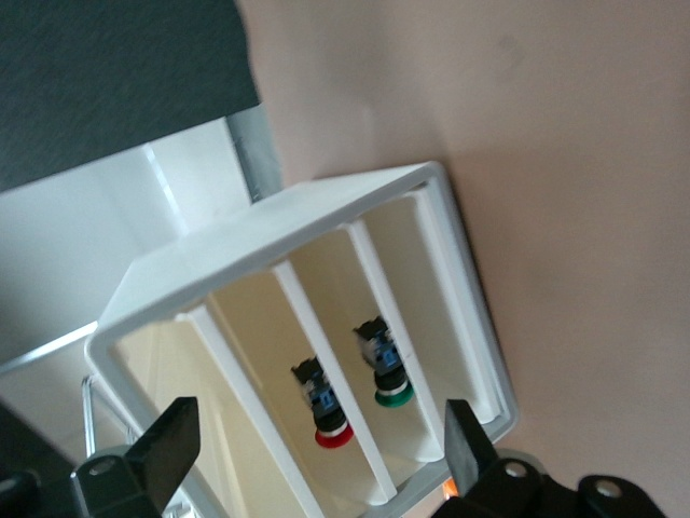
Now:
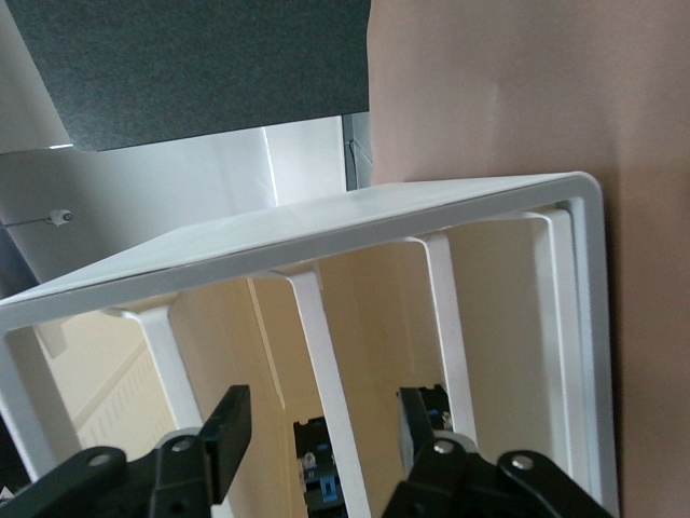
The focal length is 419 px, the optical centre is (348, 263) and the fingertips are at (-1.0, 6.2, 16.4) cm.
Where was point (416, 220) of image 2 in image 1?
[343, 213]
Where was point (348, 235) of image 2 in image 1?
[303, 233]
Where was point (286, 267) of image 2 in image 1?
[269, 262]
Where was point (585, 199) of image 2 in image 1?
[437, 177]
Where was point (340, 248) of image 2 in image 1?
[299, 242]
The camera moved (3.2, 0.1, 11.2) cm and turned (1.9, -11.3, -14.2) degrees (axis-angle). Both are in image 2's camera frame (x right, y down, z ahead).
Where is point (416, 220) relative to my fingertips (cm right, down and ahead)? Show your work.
Same point in image 1: (343, 213)
Lens distortion: small, but the shift is too small to rely on once the turn is undone
Depth by eye ≈ 19.3 cm
Right of the camera = (x − centre x) × depth ÷ focal length = (416 − 348) × 19.3 ÷ 419 = 3.1 cm
Down from the camera = (y − centre y) × depth ÷ focal length = (220 − 263) × 19.3 ÷ 419 = -2.0 cm
From the fingertips = (right, down, depth) − fingertips = (3.1, -2.0, 19.3) − (-1.0, 6.2, 16.4) = (4.1, -8.2, 2.9) cm
Between the fingers? no
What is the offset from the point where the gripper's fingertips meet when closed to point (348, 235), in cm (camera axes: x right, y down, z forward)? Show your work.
Same point in image 1: (303, 233)
Lens distortion: small
Corrected for the turn = (303, 233) rotated by (-1.9, 11.3, 14.2) degrees = (392, 247)
Parallax in x = 392 − 348 = 44 px
Pixels from centre = 392 − 348 = 44 px
Depth = (focal length × move right − pixels from centre × move ahead) ÷ parallax = (419 × 3.2 − 44 × 11.2) ÷ 44 = (1340.8 − 492.8) ÷ 44 = 848 ÷ 44 = 19.3 cm
Right of the camera = (x − centre x) × depth ÷ focal length = (348 − 348) × 19.3 ÷ 419 = 0.0 cm
Down from the camera = (y − centre y) × depth ÷ focal length = (235 − 263) × 19.3 ÷ 419 = -1.3 cm
From the fingertips = (right, down, depth) − fingertips = (0.0, -1.3, 19.3) − (-1.0, 6.2, 16.4) = (1.0, -7.5, 2.9) cm
Between the fingers? no
